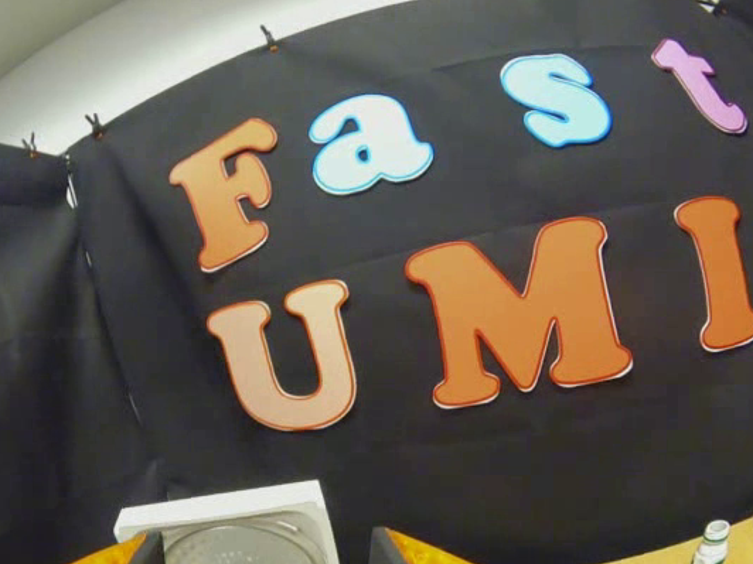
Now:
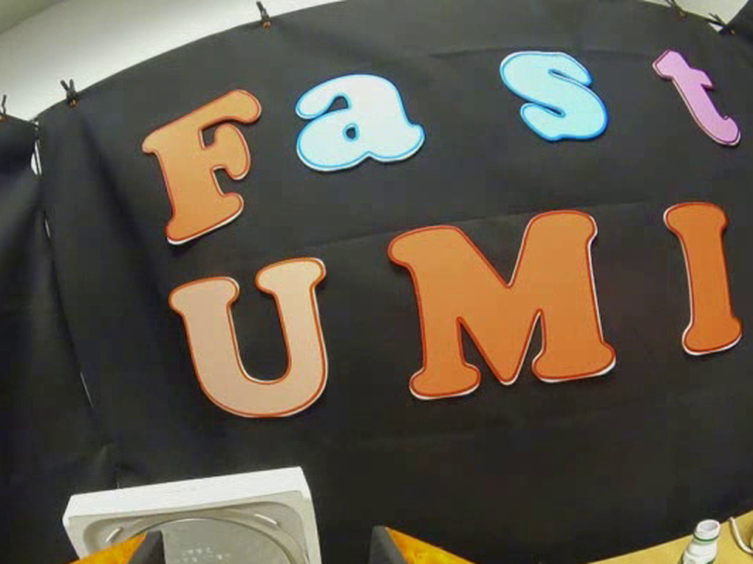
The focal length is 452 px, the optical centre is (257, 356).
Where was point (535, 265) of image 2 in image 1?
[548, 273]
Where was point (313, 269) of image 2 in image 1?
[337, 290]
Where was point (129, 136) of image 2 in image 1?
[156, 168]
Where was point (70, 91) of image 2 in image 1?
[95, 124]
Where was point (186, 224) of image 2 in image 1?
[216, 252]
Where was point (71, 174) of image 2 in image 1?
[105, 206]
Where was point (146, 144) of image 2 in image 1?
[172, 176]
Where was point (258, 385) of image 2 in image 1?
[293, 401]
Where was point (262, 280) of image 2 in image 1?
[290, 303]
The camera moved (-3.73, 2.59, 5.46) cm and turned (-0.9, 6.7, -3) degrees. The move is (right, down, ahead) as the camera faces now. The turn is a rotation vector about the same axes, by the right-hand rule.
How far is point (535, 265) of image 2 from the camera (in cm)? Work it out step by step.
Same point in image 1: (548, 273)
Lens distortion: too large to triangulate
Depth ≈ 57.4 cm
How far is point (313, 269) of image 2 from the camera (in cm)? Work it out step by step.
Same point in image 1: (337, 290)
Lens distortion: too large to triangulate
Depth ≈ 75.3 cm
